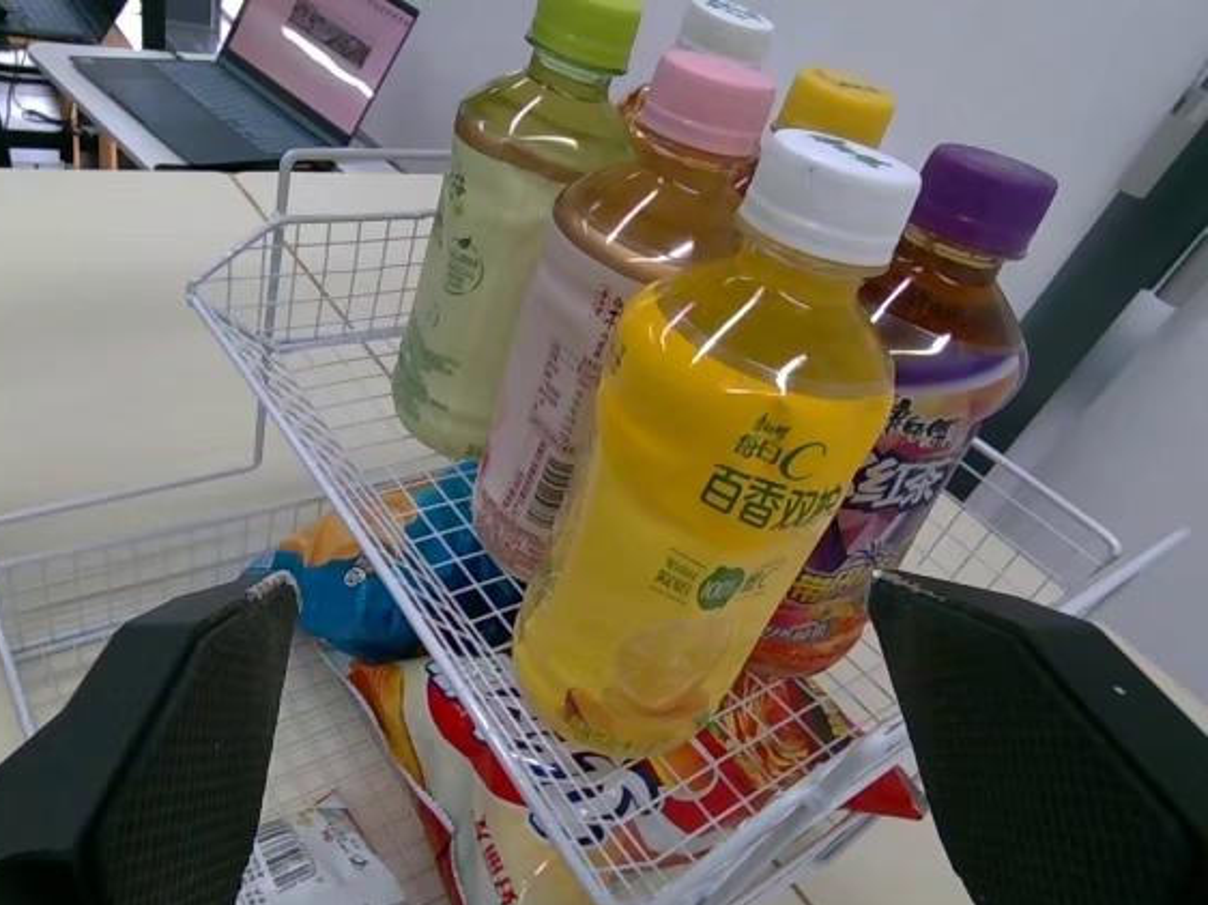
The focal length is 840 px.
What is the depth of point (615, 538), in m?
0.189
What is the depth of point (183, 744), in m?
0.068
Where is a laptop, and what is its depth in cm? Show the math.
Position in the image: (297, 74)
Opposite edges: (128, 111), (400, 49)
Span in pixels = sqrt((400 - 128)**2 + (111 - 49)**2) = 279 px
Actual span ~ 31.7 cm
Distance from the camera = focal length * actual span / span in pixels = 840 * 31.7 / 279 = 95.4 cm
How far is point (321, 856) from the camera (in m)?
0.280
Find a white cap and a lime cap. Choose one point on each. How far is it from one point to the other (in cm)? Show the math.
White cap: at (832, 198), depth ~ 15.2 cm
Lime cap: at (590, 33), depth ~ 23.6 cm
Gap across the image ~ 8.8 cm
Depth gap = 23.6 - 15.2 = 8.4 cm
Total distance = sqrt(gap across the image**2 + depth gap**2) = sqrt(8.8**2 + 8.4**2) = 12.2 cm
